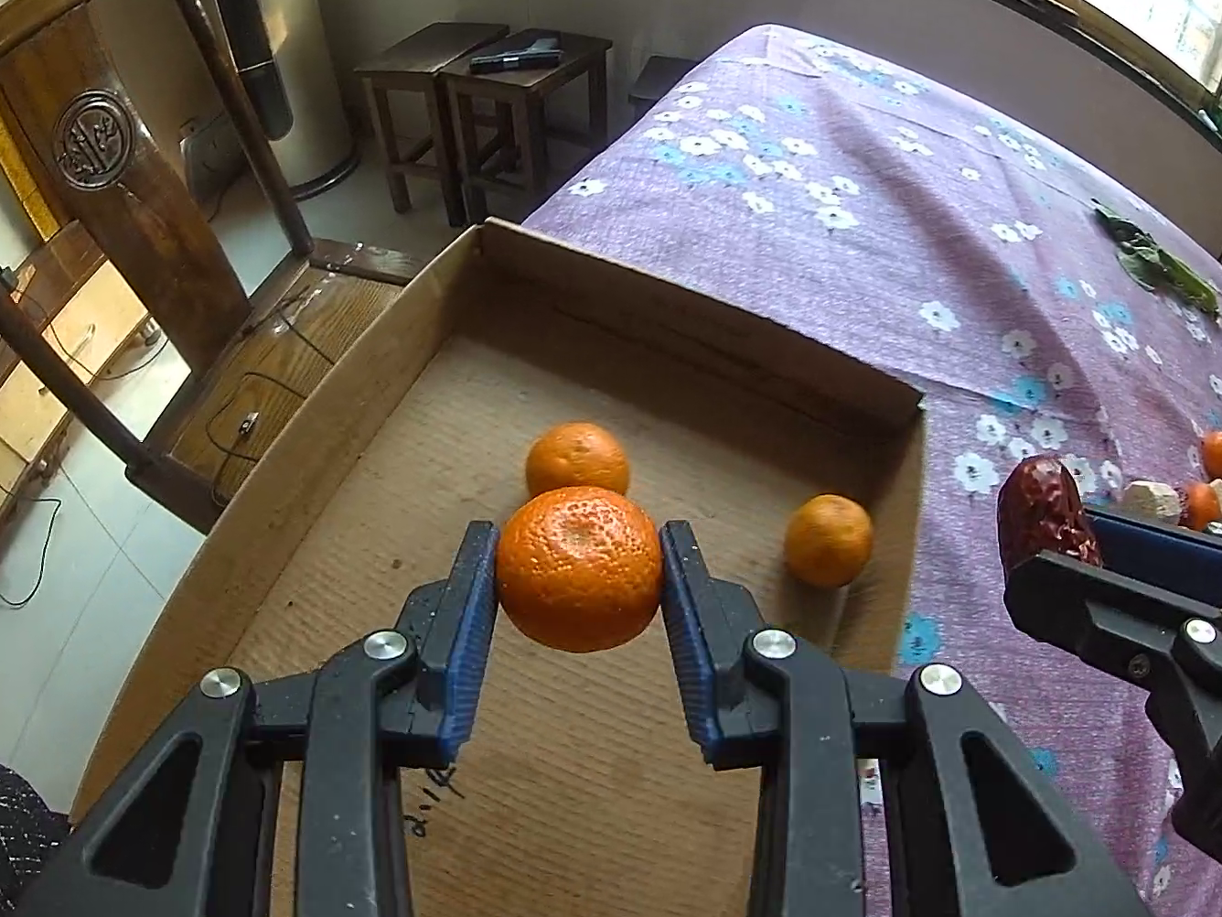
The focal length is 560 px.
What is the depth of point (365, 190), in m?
1.601
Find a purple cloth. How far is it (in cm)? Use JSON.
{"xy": [812, 184], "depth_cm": 34.2}
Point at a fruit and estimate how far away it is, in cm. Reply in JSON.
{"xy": [579, 559], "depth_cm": 10.3}
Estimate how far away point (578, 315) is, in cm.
24.5
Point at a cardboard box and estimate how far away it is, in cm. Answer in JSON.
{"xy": [594, 840], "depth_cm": 13.4}
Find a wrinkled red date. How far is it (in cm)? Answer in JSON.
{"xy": [1041, 514], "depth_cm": 9.0}
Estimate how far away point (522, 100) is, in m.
1.054
